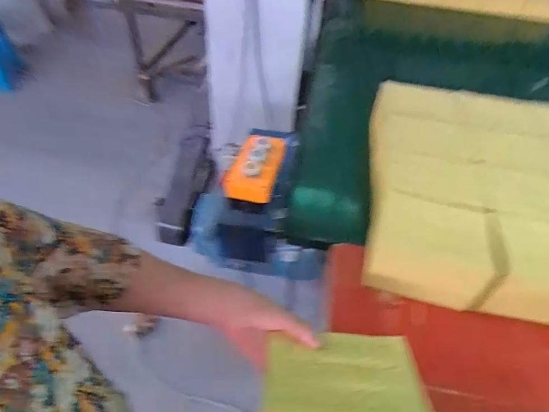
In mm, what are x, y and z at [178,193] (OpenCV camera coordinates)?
(-501, -63, 1920)

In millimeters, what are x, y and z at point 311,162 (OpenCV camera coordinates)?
(121, -141, 1201)

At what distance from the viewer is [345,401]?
14.38 inches

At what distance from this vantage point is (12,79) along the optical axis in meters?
2.047

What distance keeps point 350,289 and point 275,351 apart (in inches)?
9.12

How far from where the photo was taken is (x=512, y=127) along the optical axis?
0.720 metres

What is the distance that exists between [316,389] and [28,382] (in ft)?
0.855

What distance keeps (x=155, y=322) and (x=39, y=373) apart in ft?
3.989

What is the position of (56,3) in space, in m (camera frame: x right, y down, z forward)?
(-1.341, -1.248, 2.270)

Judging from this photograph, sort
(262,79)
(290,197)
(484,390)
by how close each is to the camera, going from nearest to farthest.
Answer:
1. (484,390)
2. (290,197)
3. (262,79)

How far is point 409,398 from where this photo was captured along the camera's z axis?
0.362 m

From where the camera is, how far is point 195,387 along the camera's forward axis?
1.242 m

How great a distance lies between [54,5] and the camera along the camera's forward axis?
2.261 m

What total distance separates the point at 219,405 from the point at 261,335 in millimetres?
924

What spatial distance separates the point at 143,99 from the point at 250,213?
71.15 inches

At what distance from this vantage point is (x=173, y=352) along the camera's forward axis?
1.288m

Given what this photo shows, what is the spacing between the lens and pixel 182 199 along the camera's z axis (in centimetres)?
188.0

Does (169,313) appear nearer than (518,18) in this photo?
Yes

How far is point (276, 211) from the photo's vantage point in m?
0.668

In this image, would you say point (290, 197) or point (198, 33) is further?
point (198, 33)

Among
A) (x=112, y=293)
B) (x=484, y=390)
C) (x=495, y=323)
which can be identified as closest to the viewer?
(x=112, y=293)

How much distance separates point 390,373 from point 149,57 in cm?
221.4
